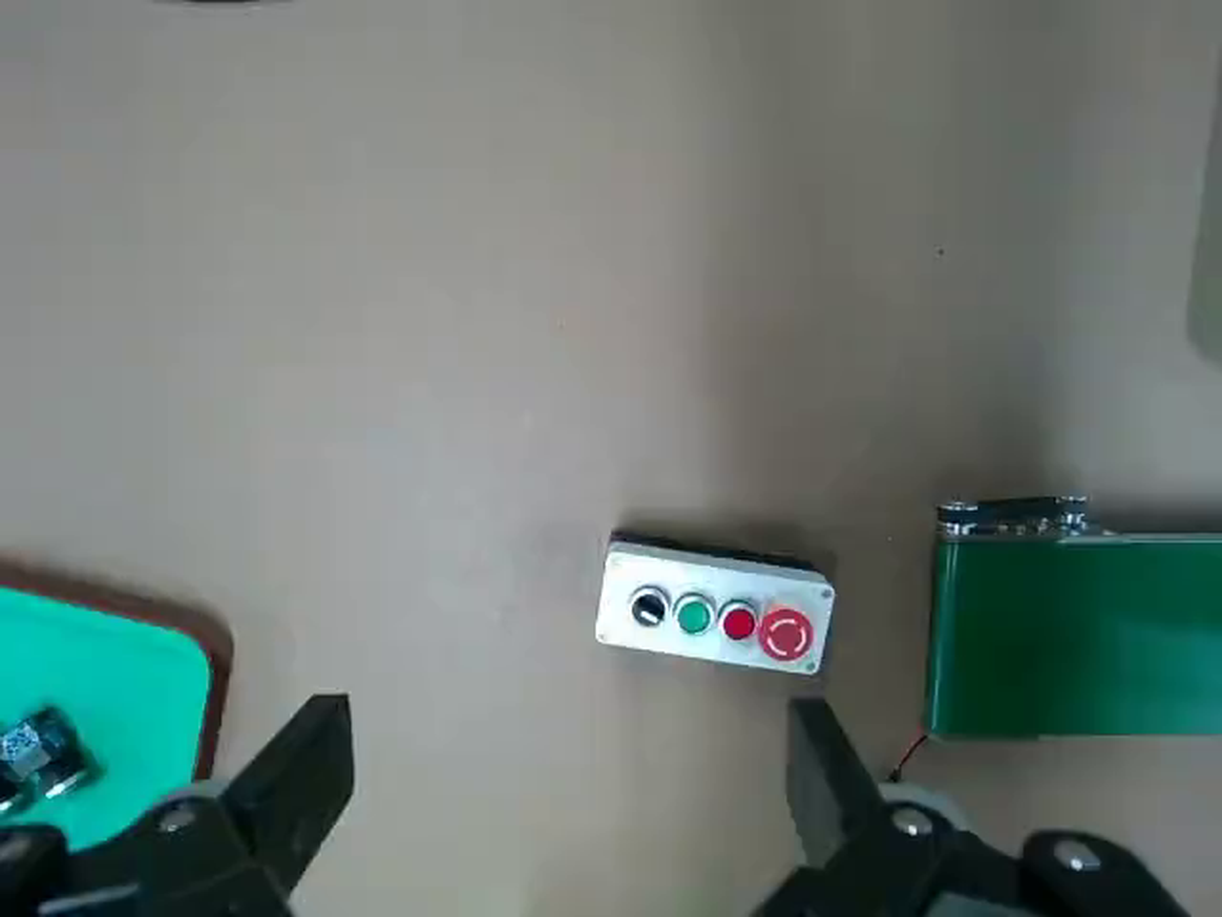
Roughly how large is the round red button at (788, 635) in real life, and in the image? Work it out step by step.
True span ≈ 3.8 cm
Edge pixels: (758, 635), (812, 635)
Apparent span = 812 − 758 = 54 px
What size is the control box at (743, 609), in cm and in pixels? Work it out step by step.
True span ≈ 16.9 cm
Edge pixels: (602, 589), (829, 622)
Apparent span = √((829 − 602)² + (622 − 589)²) = 229 px
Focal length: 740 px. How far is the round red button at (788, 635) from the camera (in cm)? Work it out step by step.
Distance from the camera = focal length × true span / apparent span = 740 × 3.8 / 54 = 52.1 cm
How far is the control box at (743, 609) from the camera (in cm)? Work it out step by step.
Distance from the camera = focal length × true span / apparent span = 740 × 16.9 / 229 = 54.6 cm
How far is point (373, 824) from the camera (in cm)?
65.1
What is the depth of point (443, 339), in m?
0.585
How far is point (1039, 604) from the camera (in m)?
0.547
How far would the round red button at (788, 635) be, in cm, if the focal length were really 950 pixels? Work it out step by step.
Distance from the camera = focal length × true span / apparent span = 950 × 3.8 / 54 = 66.9 cm
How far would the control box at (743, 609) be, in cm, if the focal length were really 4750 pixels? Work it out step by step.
Distance from the camera = focal length × true span / apparent span = 4750 × 16.9 / 229 = 350.5 cm
